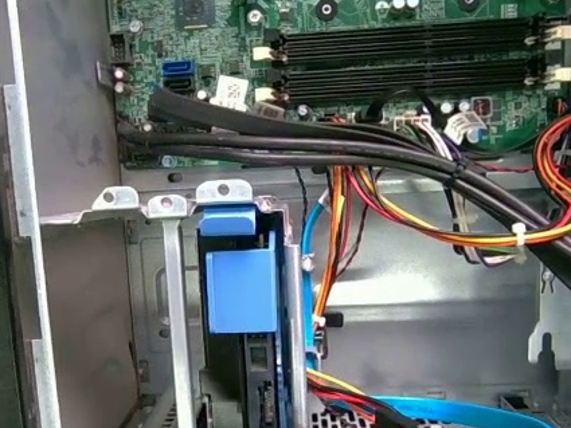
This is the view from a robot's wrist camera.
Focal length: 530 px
<question>is the disk at (249, 313) closer than 0.07 metres to the camera
(yes/no)</question>
<answer>No</answer>
<question>In this picture, how far from the camera is the point at (65, 191)? A rough figure will do.</question>
<answer>0.24 metres</answer>
<question>depth from camera for the point at (431, 211)
A rough figure will do.</question>
<answer>0.32 metres</answer>
<question>i need the depth for the point at (352, 264)
A rough figure will do.</question>
<answer>0.32 metres</answer>
<question>For the point at (542, 15) and the point at (276, 396), which is farther from the camera?</question>
<answer>The point at (542, 15)</answer>
